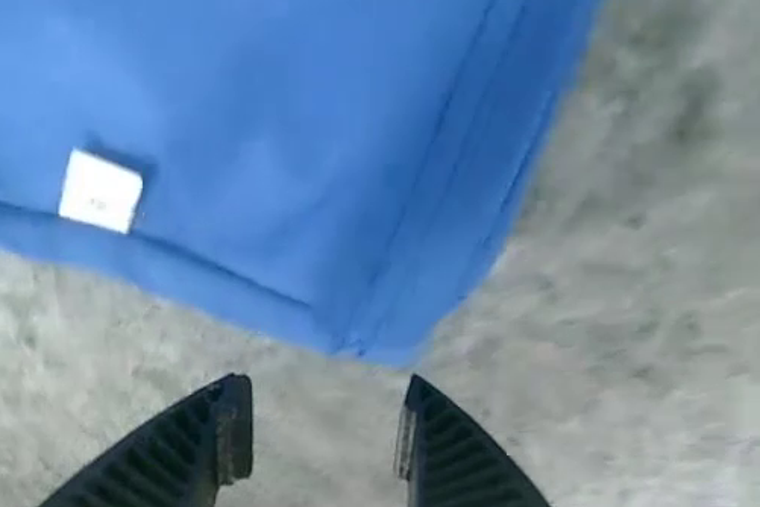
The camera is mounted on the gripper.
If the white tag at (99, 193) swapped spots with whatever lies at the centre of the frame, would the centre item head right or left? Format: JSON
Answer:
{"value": "left"}
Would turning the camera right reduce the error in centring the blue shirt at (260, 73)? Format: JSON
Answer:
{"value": "no"}
